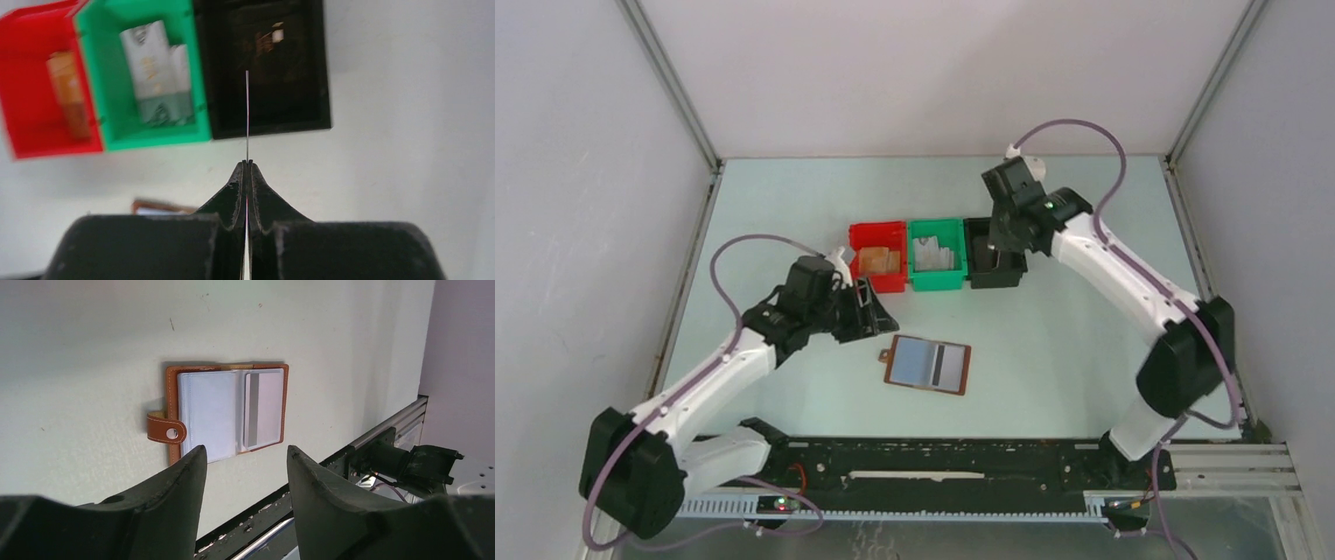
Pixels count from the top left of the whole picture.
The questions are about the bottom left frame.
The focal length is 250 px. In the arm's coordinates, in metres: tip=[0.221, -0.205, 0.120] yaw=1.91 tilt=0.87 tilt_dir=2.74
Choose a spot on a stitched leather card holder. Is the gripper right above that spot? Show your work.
Stitched leather card holder: pixel (216, 411)
Spot straight below the gripper: (172, 415)
Gap right in the image ≈ 0.048 m
Gap up in the image ≈ -0.004 m
Image right, in the arm's axes = (cos(yaw), sin(yaw)) = (cos(1.91), sin(1.91)) = (-0.333, 0.943)
Image up, in the arm's axes = (-sin(yaw), cos(yaw)) = (-0.943, -0.333)
Move = gap right * image right + gap up * image up = 0.048 * (-0.333, 0.943) + (-0.004) * (-0.943, -0.333) = (-0.012, 0.047) m
Target = tip + move = (0.221, -0.205) + (-0.012, 0.047) = (0.209, -0.158) m
Length of the move = sqrt((-0.012)^2 + 0.047^2) = 0.049 m
Lined up (within 0.02 m)? 0.049 >= 0.02, so no
